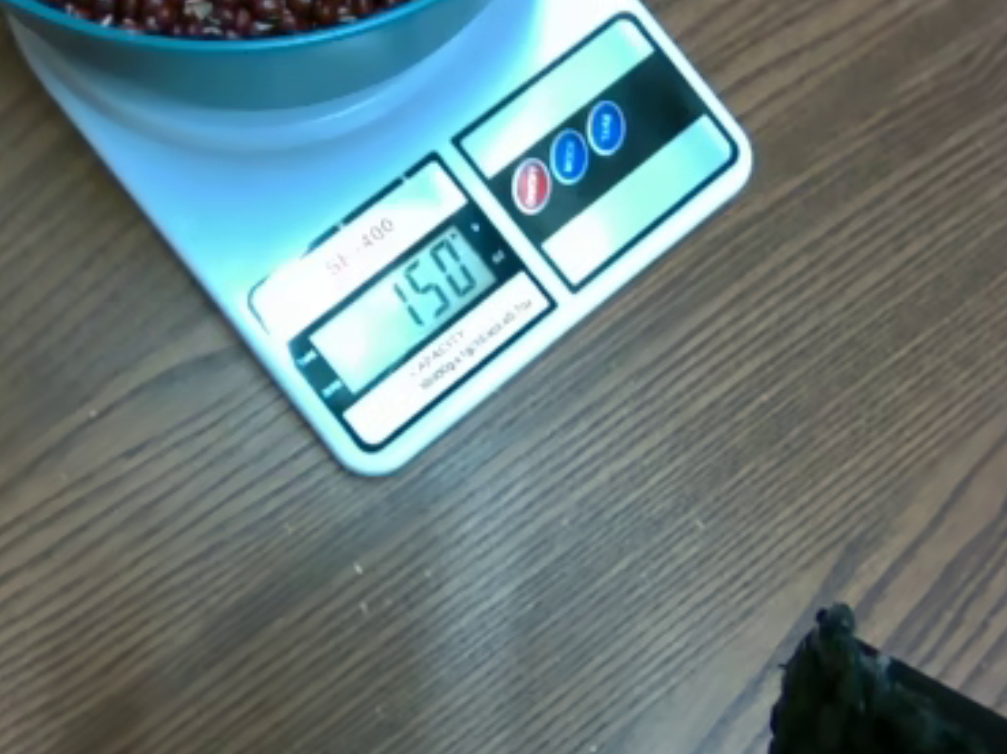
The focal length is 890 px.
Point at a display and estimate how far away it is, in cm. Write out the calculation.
Pixel: (409, 303)
Edge pixels: (330, 364), (474, 253)
Apparent size = √((474 − 330)² + (364 − 253)²) = 182 px
True size ≈ 5.1 cm
Distance from the camera = focal length × true size ÷ apparent size = 890 × 5.1 ÷ 182 = 24.9 cm
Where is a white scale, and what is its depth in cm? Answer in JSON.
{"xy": [409, 224], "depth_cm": 24.6}
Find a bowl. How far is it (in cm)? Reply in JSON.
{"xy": [276, 85], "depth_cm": 20.1}
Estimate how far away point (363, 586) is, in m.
0.246
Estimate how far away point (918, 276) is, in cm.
26.8
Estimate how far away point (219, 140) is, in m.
0.237
